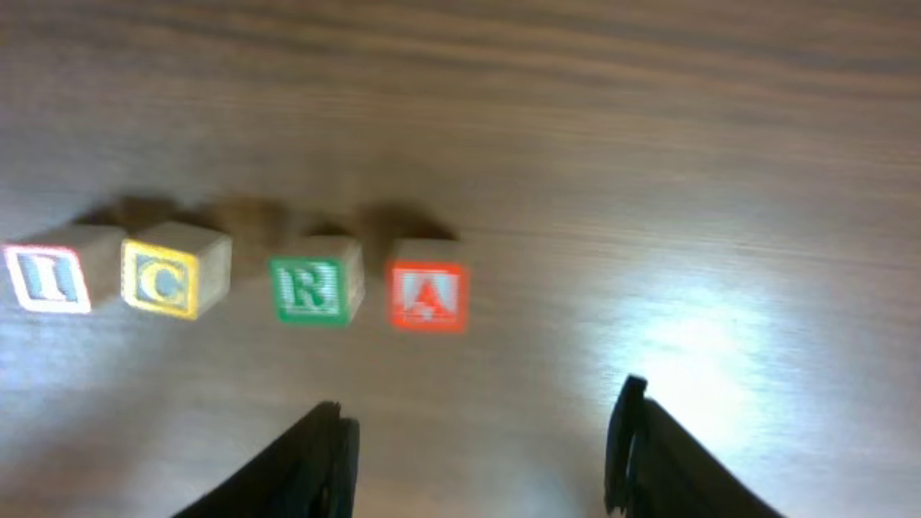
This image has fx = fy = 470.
1. In a photo editor, should I drag the cube near [318, 272] right or left to bring it horizontally closer to the block near [62, 261]?
A) left B) right
A
2. If this photo were flipped horizontally, left to right, would the cube near [318, 272] be on the left or right side of the block near [62, 261]?
A) right B) left
B
